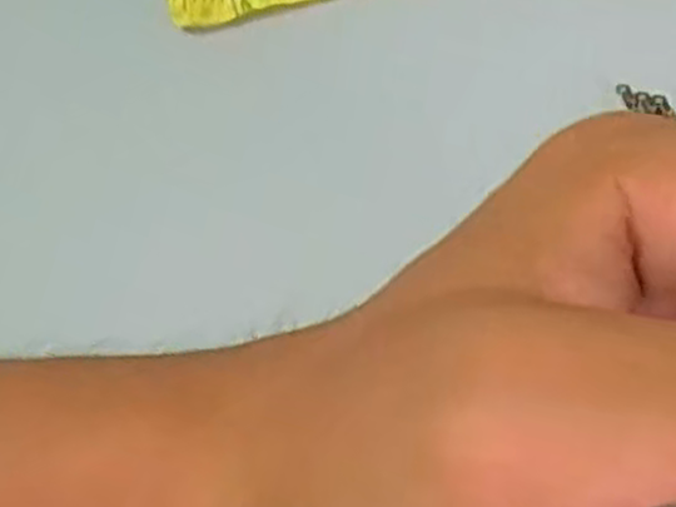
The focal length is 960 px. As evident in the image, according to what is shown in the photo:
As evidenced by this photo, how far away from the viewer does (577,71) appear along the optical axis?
57.6cm

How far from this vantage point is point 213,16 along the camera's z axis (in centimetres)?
30.9

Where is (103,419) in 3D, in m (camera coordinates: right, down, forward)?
(-0.037, 0.027, 0.162)

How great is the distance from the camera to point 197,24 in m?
0.31

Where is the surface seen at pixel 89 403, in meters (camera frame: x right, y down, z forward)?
(-0.040, 0.024, 0.165)

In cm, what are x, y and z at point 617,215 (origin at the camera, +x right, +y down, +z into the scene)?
(4.1, -0.5, 13.7)

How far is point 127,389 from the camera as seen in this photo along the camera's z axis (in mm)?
166

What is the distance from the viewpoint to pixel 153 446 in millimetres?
158

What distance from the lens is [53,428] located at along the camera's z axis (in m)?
0.16

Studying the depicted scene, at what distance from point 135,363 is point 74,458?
2.0cm

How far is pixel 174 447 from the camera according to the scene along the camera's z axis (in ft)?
0.51

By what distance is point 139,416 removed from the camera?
0.16 metres

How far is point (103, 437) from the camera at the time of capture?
16.0cm
